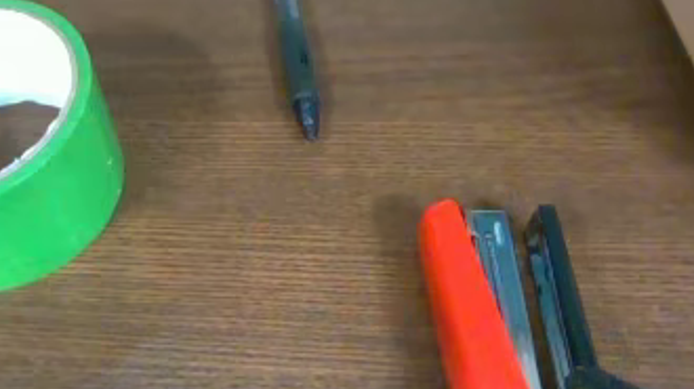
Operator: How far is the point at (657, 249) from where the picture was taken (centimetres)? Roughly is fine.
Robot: ~24 cm
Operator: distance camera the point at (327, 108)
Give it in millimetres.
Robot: ~262 mm
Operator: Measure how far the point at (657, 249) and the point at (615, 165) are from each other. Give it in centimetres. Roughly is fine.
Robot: ~3 cm
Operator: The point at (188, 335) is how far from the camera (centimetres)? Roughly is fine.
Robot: ~21 cm
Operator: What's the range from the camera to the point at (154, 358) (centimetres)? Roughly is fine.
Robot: ~20 cm
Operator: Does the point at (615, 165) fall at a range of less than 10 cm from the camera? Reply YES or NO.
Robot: NO
